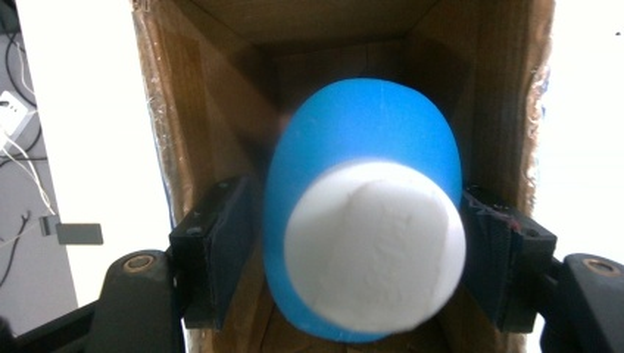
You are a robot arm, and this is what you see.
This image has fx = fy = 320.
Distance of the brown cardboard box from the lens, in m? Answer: 0.128 m.
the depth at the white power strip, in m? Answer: 0.310 m.
